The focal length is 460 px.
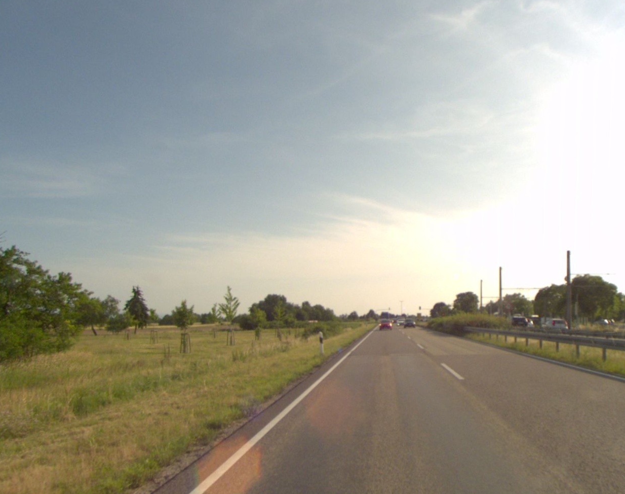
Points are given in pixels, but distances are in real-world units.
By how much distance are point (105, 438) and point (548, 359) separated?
14378mm

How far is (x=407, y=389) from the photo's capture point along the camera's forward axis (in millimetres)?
9995

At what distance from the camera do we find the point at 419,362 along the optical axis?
16.1 m

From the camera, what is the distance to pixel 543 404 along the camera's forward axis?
302 inches

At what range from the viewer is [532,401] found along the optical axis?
7.96m

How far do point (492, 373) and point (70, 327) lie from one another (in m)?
19.9

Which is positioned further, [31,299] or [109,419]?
[31,299]

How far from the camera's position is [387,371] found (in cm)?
1387

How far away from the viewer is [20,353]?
19.3 meters

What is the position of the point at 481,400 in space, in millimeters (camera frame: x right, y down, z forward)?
(3355, 2966, 8298)

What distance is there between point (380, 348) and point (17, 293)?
17.3 metres

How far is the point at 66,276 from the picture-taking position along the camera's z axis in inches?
1021

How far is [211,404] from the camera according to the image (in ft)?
32.0

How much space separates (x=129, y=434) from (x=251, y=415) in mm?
1964

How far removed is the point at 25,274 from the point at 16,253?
352cm

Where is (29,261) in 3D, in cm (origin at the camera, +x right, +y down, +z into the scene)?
(-1237, 87, 2317)

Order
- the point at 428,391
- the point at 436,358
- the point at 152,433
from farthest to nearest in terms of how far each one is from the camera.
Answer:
the point at 436,358, the point at 428,391, the point at 152,433

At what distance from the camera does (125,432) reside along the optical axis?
7.27 m

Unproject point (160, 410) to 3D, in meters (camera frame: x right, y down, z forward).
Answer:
(-3.08, 3.43, 9.81)

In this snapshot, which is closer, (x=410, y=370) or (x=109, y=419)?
(x=109, y=419)

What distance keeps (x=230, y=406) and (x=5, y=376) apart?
12633 mm

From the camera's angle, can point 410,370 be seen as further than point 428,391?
Yes

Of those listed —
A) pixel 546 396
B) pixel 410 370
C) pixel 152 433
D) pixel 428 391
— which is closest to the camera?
pixel 152 433
